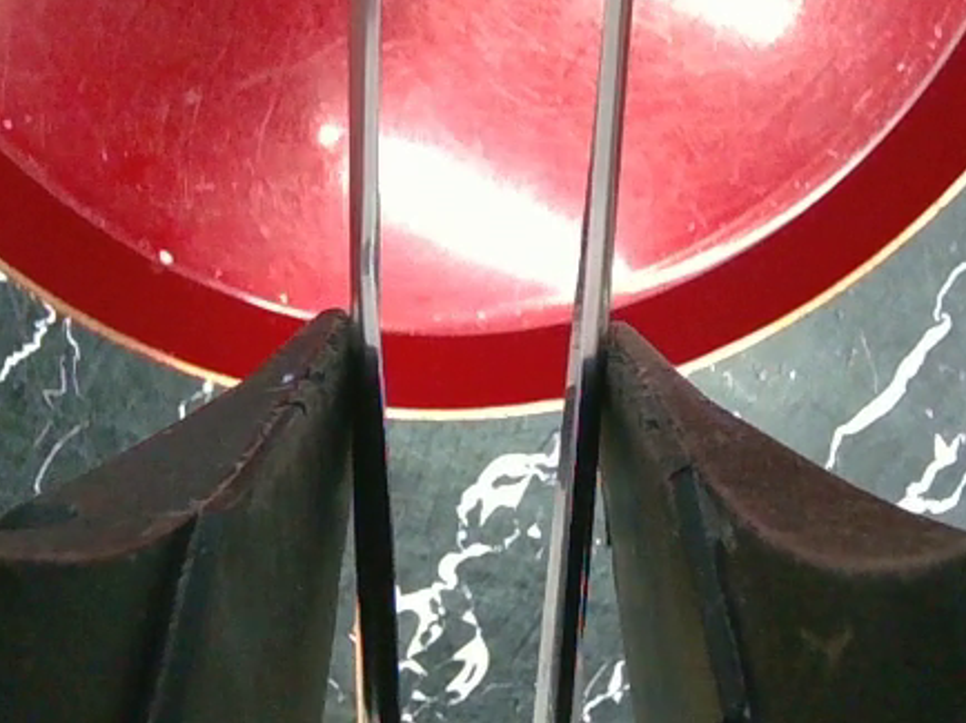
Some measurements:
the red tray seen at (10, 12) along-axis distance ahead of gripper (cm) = 8.5
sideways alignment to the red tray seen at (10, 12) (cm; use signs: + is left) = 10.2
